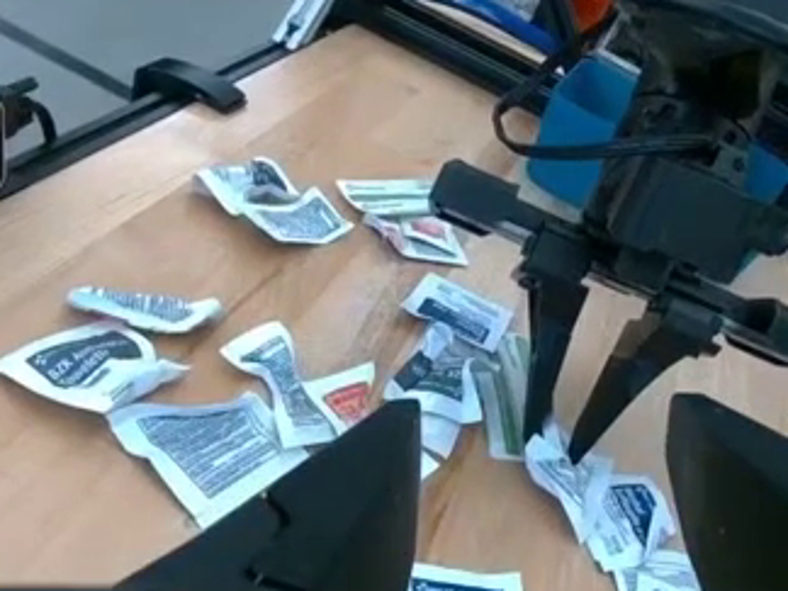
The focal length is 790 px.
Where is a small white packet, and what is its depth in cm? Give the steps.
Pixel: (152, 312)
Opposite edges: (68, 303), (213, 319)
Size in pixels = √((213 − 68)² + (319 − 303)²) = 146 px
True size ≈ 5.5 cm
Distance = focal length × true size / size in pixels = 790 × 5.5 / 146 = 29.8 cm
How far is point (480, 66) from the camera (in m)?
0.66
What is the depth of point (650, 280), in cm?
31.9
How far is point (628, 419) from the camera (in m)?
0.40
